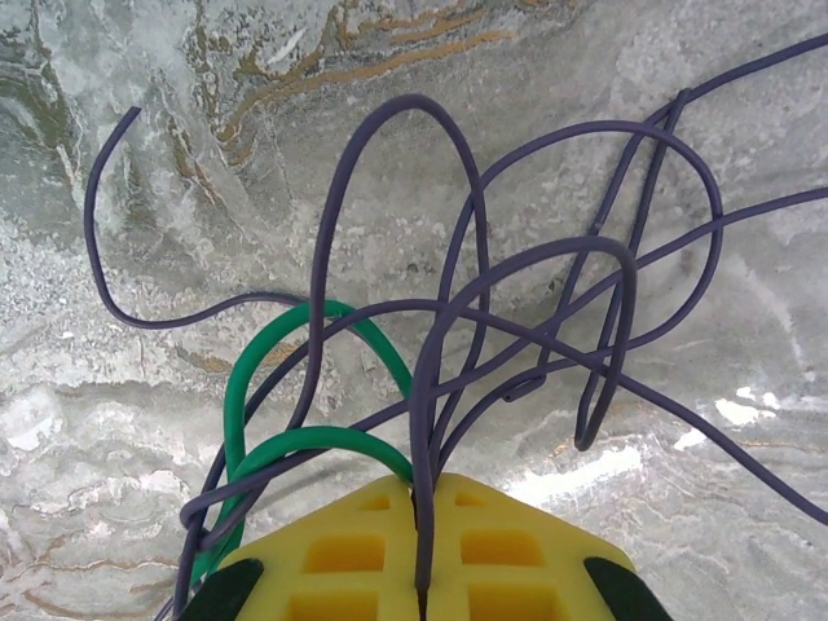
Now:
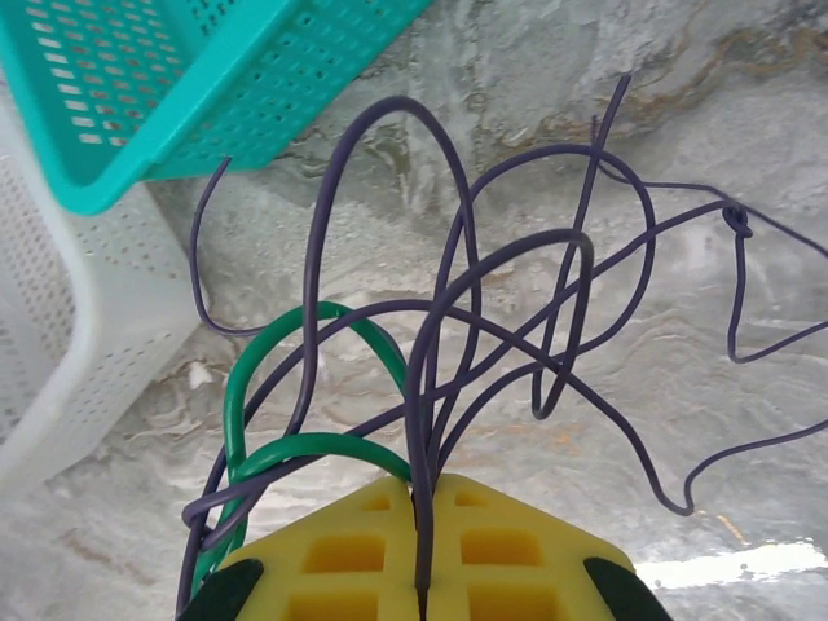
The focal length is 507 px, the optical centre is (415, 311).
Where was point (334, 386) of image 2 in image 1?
[36, 556]
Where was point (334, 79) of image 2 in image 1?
out of view
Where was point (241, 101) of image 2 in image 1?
out of view
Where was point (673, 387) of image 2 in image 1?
[634, 521]
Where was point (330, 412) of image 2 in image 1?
[40, 599]
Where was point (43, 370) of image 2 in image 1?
out of view
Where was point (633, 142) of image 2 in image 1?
[527, 56]
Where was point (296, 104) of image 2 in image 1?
out of view
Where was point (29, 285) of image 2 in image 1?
out of view
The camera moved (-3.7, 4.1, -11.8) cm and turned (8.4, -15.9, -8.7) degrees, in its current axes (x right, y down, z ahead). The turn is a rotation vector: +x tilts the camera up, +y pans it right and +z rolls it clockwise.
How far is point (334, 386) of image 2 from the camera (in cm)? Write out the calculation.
Match in image 1: (36, 556)
Lens distortion: small
Without the rotation = (36, 556) rotated by (-8.4, 15.9, 8.7) degrees = (171, 560)
Parallax in y = 560 - 386 = 174 px
Pixels from centre = 560 - 311 = 249 px
Depth = (focal length · move down - pixels from centre · move ahead) / parallax = (507 · 4.1 - 249 · (-11.8)) / 174 = (2078.7 - (-2938.2)) / 174 = 5016.9 / 174 = 28.8 cm
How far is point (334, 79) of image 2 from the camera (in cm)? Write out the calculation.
Match in image 1: out of view, so can't triangulate
Depth ≈ 25.5 cm
